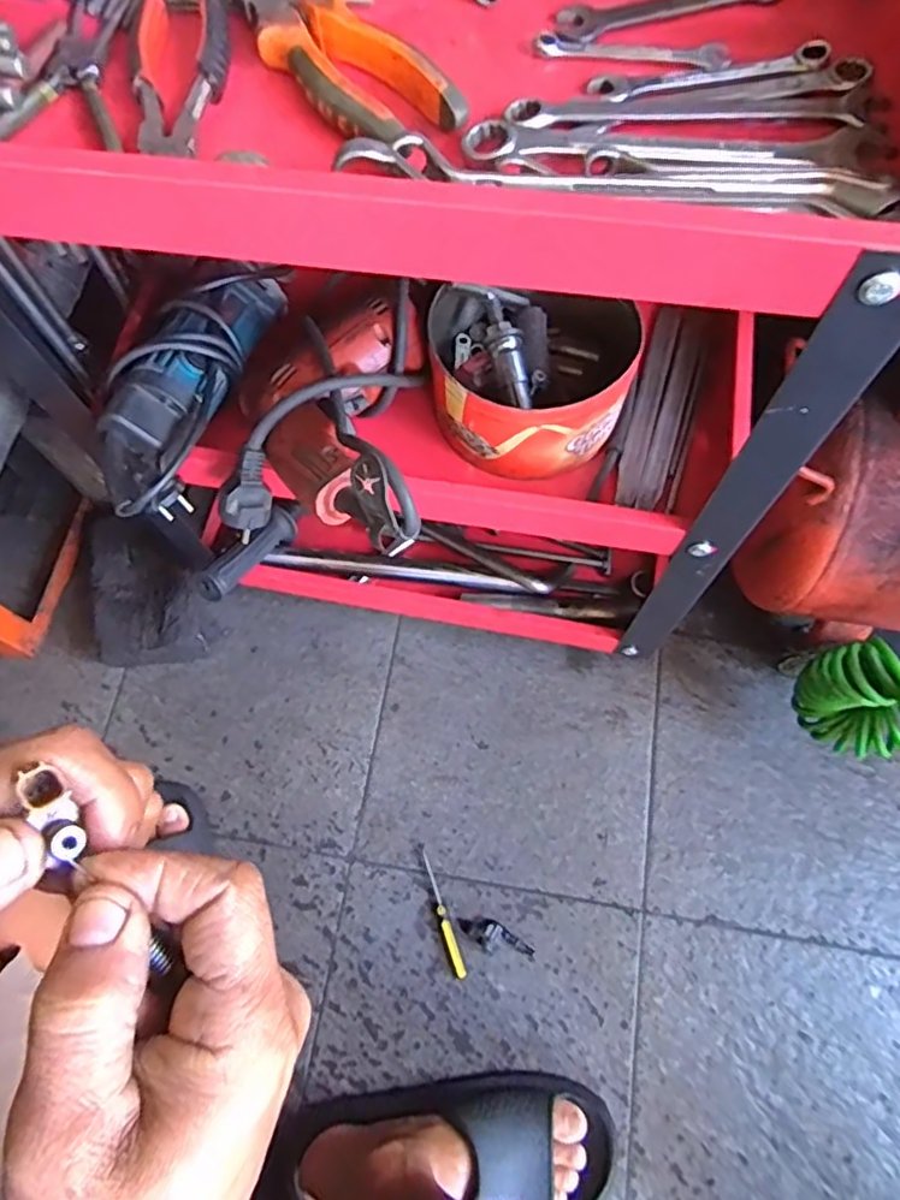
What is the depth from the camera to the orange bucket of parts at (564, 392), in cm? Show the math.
Edges: (427, 352), (642, 352)
True span across the line of sight ≈ 16.3 cm
Apparent span = 642 - 427 = 215 px
Focal length ≈ 700 px
Depth = focal length * true span / apparent span = 700 * 16.3 / 215 = 53.1 cm
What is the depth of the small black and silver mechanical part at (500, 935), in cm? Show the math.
Edges: (457, 921), (534, 954)
True span across the line of sight ≈ 8.3 cm
Apparent span = sqrt((534 - 457)^2 + (954 - 921)^2) = 84 px
Depth = focal length * true span / apparent span = 700 * 8.3 / 84 = 69.2 cm
